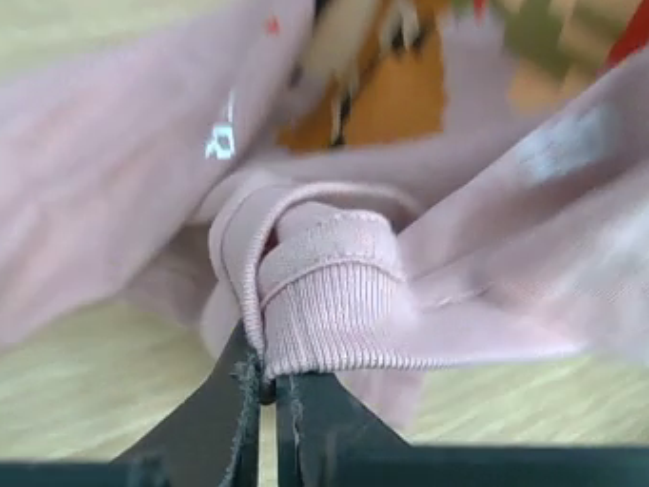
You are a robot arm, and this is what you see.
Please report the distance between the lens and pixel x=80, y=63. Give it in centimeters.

approximately 37.3cm

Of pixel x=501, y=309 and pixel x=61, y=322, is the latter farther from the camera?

yes

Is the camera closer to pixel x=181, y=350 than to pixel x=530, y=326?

no

